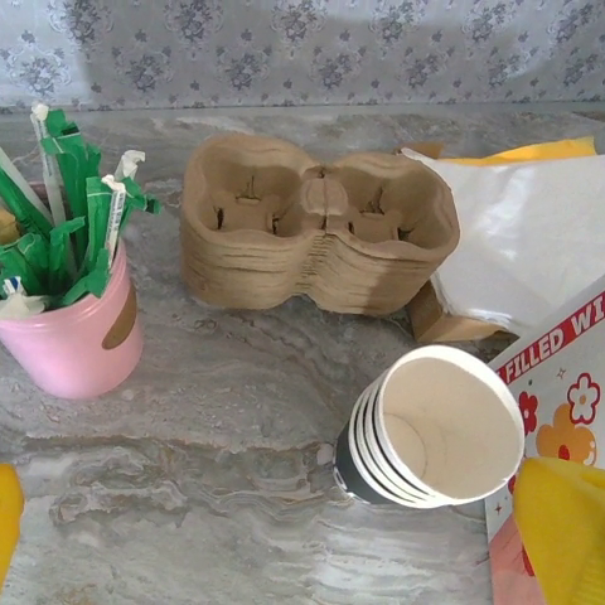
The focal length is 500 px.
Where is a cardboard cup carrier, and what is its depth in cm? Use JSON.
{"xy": [315, 227], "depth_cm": 37.6}
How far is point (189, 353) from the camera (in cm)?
45.3
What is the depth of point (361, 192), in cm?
41.9
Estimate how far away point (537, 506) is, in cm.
8.6
